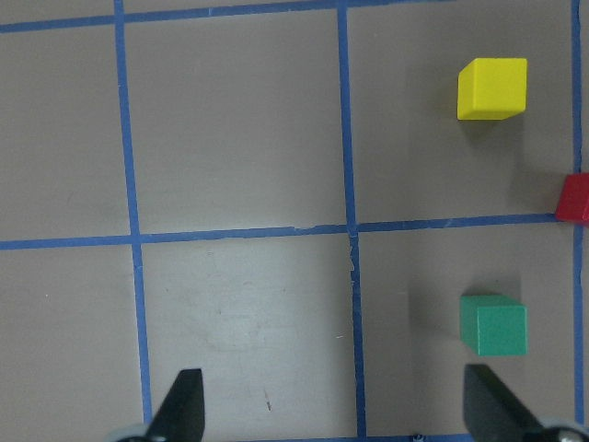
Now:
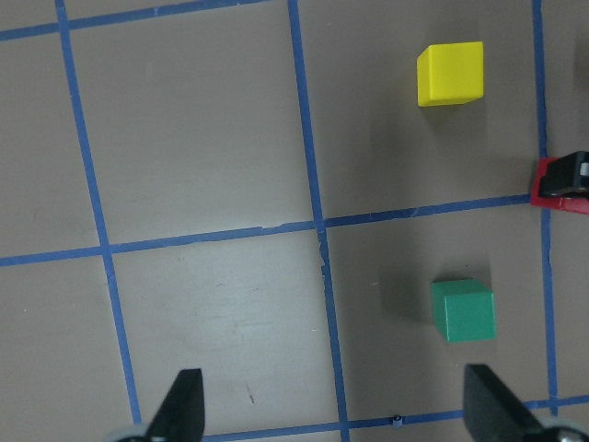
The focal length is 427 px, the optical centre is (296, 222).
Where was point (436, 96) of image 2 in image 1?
[479, 107]
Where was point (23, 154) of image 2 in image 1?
[65, 138]
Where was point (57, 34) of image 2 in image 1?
[112, 26]
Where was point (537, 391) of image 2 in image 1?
[565, 413]
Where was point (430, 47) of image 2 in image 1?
[475, 60]
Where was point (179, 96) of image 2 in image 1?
[224, 93]
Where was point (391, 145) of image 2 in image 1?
[428, 154]
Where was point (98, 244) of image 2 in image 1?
[128, 233]
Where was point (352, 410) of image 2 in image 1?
[371, 425]
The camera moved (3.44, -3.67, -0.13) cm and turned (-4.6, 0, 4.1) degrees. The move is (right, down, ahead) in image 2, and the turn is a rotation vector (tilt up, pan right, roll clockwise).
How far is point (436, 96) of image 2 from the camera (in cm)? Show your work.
Same point in image 1: (479, 107)
Lens distortion: small
Without the rotation = (479, 107) rotated by (4.6, 0, -4.1) degrees = (474, 56)
Parallax in y = 56 - 96 = -40 px
Pixels from centre = 56 - 222 = -166 px
Depth = (focal length * move down - pixels from centre * move ahead) / parallax = (427 * (-3.67) - (-166) * (-0.13)) / (-40) = (-1567.09 - 21.58) / (-40) = -1588.67 / (-40) = 39.7 cm
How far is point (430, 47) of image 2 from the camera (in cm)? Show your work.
Same point in image 1: (475, 60)
Lens distortion: small
Without the rotation = (475, 60) rotated by (4.6, 0, -4.1) degrees = (468, 6)
Parallax in y = 6 - 47 = -41 px
Pixels from centre = 6 - 222 = -216 px
Depth = (focal length * move down - pixels from centre * move ahead) / parallax = (427 * (-3.67) - (-216) * (-0.13)) / (-41) = (-1567.09 - 28.08) / (-41) = -1595.17 / (-41) = 38.9 cm
